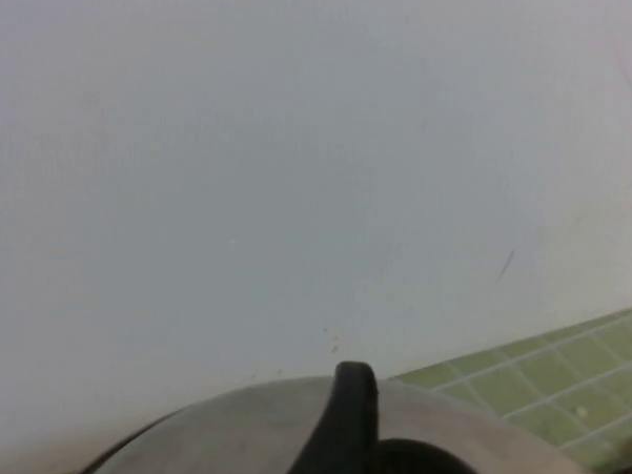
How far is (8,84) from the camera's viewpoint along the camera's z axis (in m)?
0.28

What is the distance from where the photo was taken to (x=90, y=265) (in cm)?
34.9

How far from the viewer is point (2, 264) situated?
325 mm

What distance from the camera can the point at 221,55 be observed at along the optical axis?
31.4cm

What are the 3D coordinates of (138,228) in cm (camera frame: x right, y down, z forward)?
(-9.7, -0.5, 34.8)

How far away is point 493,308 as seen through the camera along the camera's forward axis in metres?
0.53

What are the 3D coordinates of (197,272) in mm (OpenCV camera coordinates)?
(-72, 22, 385)

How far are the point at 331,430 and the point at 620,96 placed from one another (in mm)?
457

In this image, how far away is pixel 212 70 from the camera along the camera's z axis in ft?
1.04

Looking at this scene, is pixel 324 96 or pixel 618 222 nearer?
pixel 324 96

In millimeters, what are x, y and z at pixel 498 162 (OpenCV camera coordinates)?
(127, -52, 446)

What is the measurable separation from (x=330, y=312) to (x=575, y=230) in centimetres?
22.1

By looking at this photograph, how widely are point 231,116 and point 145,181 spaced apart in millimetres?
57

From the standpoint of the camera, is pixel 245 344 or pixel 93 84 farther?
pixel 245 344

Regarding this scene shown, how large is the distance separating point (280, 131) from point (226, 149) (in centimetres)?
3.2

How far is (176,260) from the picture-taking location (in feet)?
1.22

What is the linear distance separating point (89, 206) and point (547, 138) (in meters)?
0.31

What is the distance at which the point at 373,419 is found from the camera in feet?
0.29

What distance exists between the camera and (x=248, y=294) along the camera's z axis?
41.6cm

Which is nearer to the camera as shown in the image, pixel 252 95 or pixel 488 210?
pixel 252 95

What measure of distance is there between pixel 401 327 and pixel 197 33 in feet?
0.93
